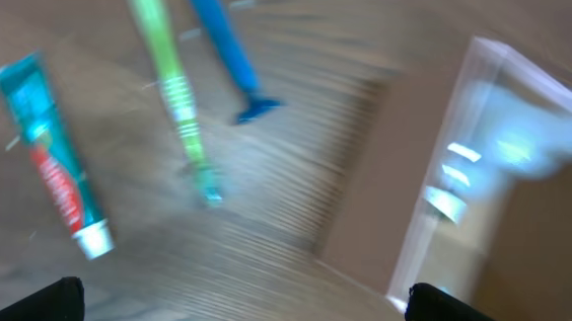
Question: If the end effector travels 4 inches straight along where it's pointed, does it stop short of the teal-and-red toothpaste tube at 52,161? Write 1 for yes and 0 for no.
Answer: 1

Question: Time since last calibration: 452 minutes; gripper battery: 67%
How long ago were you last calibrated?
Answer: I was last calibrated 452 minutes ago.

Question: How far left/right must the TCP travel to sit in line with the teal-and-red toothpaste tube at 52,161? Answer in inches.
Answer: Looks like 5.3 inches to the left.

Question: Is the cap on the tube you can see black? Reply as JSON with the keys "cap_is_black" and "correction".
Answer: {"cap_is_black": false, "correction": "The cap on the tube is white."}

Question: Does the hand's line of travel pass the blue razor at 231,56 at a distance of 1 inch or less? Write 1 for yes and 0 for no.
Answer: 0

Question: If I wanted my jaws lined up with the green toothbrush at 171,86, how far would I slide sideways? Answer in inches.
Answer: Maybe 2.4 inches to the left.

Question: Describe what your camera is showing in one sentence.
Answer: A blurry view of a brown wood-look surface holding a teal-and-red tube, a green toothbrush, a blue razor and a brown box with a clear plastic part.

